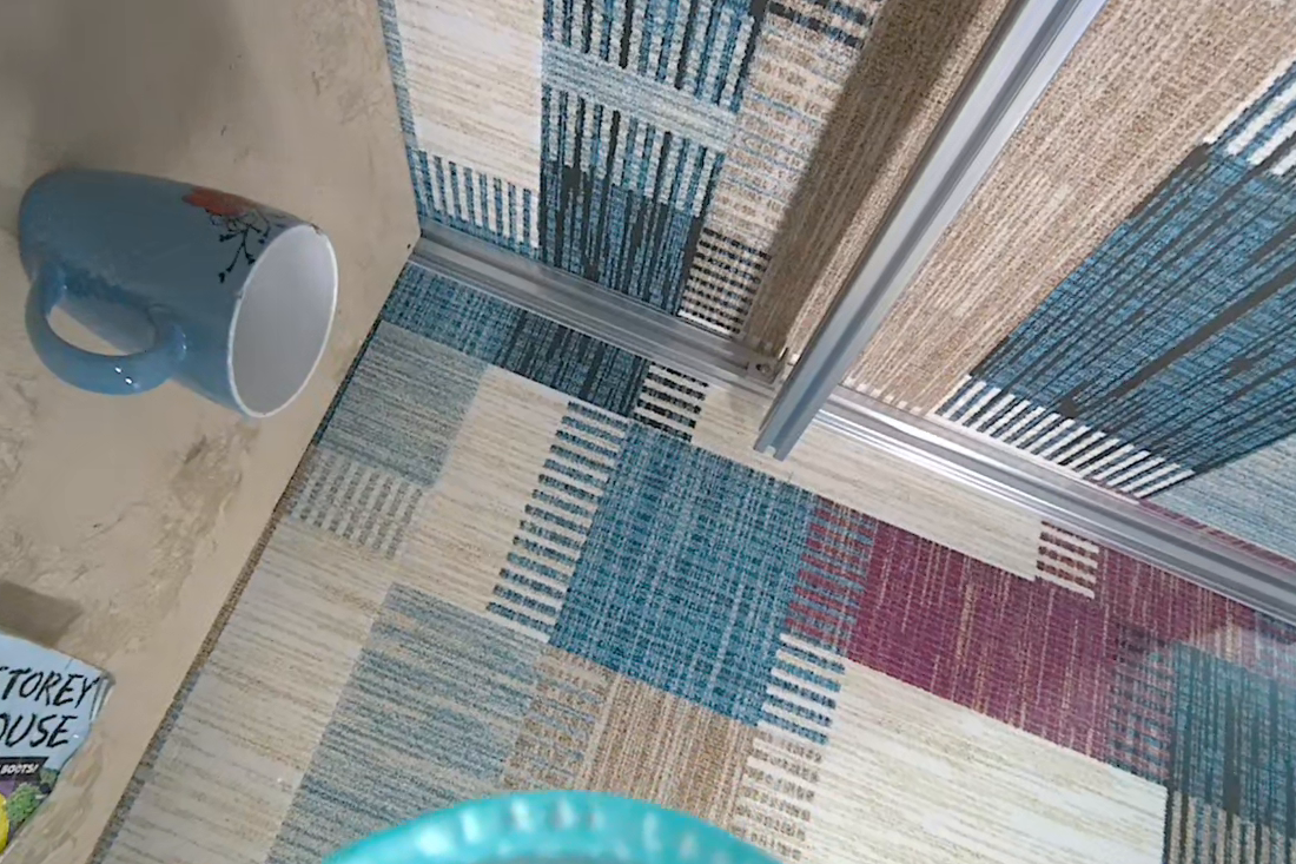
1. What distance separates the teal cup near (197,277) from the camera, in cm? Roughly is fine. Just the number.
30
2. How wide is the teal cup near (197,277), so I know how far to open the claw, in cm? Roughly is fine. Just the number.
8
